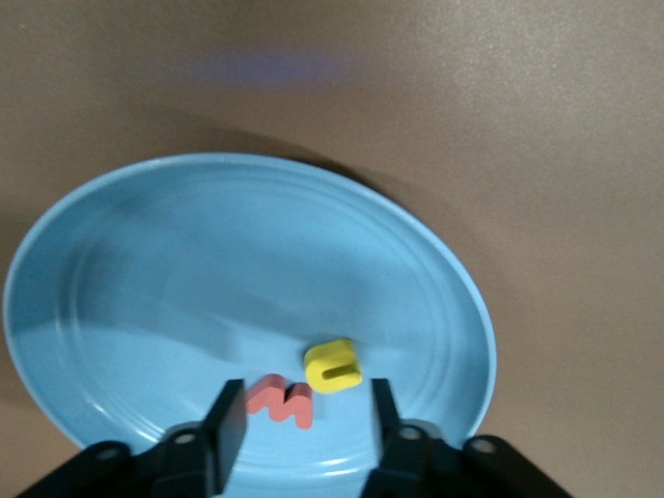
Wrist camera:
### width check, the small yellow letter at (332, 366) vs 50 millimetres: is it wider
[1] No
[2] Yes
1

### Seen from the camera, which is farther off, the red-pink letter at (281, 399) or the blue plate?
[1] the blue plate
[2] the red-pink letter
2

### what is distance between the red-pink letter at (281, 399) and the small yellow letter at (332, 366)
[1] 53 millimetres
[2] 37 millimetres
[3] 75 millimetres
2

